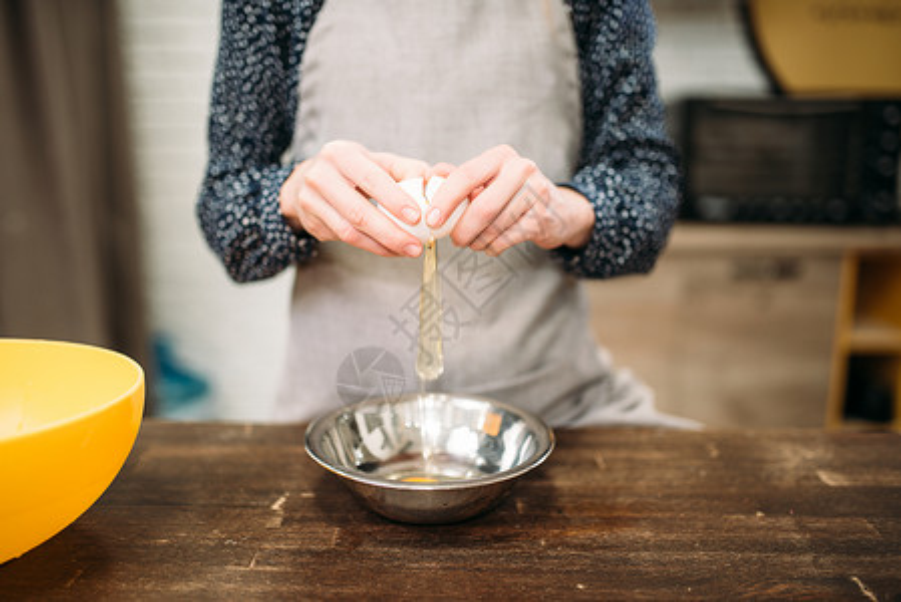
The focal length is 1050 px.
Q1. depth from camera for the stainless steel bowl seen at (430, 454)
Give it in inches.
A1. ~29 in

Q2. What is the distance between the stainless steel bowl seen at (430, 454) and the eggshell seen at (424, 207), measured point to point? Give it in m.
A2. ~0.18 m

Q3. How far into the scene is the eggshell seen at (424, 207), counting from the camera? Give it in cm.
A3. ~68 cm

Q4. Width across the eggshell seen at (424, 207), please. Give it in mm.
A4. ~46 mm

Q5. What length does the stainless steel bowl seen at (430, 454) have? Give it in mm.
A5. ~166 mm

